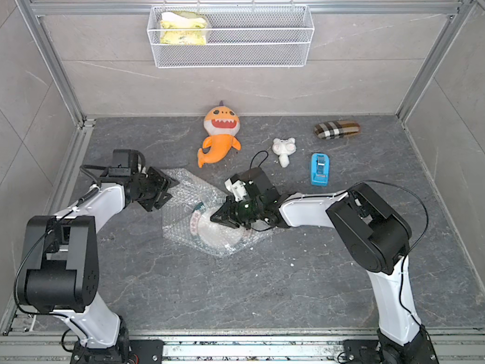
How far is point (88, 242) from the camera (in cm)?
48.1
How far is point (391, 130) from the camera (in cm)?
119.4
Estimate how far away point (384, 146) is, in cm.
114.4
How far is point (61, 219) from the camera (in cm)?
50.3
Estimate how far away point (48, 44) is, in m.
1.012
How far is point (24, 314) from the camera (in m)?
0.457
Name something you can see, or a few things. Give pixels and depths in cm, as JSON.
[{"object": "small white figurine", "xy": [284, 148], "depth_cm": 109.3}, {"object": "yellow white cloth in basket", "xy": [178, 28], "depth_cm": 88.8}, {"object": "white wire mesh basket", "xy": [180, 37], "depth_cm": 88.2}, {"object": "plaid brown pouch", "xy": [336, 129], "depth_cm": 114.2}, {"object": "orange shark plush toy", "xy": [221, 122], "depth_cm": 110.0}, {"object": "blue toy car", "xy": [321, 167], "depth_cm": 104.1}]
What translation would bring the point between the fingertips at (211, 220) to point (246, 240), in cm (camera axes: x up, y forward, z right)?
-4.3, -4.8, 9.5
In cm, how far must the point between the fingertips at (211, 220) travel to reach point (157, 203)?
17.8
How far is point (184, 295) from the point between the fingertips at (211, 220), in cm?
20.7
